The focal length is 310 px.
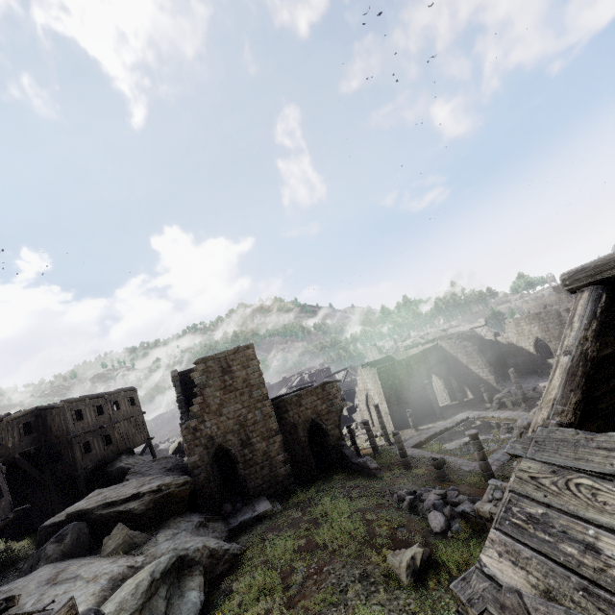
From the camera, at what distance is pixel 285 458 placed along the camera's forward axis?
69.1 feet

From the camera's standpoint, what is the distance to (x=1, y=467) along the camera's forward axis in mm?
18500

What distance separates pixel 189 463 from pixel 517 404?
2842 cm

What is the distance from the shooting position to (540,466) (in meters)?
3.56

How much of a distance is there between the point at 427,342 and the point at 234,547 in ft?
139

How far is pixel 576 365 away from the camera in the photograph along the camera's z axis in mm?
4316

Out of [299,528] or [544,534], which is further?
[299,528]

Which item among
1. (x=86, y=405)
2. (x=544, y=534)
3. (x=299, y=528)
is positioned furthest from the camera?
(x=86, y=405)

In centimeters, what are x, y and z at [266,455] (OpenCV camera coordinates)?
(-275, 995, 2073)

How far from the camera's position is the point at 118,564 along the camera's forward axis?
1230 cm

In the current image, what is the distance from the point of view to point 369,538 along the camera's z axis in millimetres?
12125

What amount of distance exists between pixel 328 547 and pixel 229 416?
10577mm

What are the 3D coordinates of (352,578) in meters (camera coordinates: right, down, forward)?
(1.48, 8.95, 10.17)

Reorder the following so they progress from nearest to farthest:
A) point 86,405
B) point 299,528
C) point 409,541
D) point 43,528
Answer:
point 409,541
point 299,528
point 43,528
point 86,405

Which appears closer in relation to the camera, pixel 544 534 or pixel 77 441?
pixel 544 534

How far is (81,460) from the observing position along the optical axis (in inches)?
959

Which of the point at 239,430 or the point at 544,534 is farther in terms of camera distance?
the point at 239,430

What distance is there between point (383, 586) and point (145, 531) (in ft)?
40.1

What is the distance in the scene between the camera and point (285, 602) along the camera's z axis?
9734mm

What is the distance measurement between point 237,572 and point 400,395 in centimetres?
2516

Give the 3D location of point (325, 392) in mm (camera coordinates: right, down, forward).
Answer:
(1406, 6728, 24328)

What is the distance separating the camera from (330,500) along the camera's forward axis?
1600 centimetres

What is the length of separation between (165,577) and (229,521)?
700 centimetres
